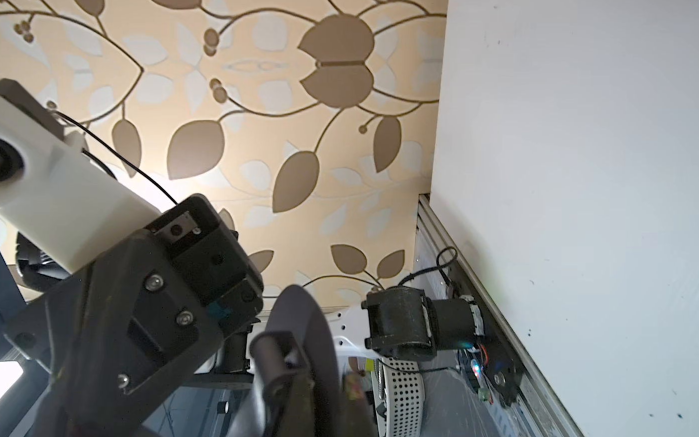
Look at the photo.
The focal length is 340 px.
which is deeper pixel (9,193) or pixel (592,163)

Pixel (592,163)

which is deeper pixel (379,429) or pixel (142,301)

Pixel (379,429)

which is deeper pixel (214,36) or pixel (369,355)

Pixel (214,36)

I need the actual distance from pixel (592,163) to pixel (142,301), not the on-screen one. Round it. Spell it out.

Thirteen inches

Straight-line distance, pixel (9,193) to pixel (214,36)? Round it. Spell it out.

Twenty-one inches

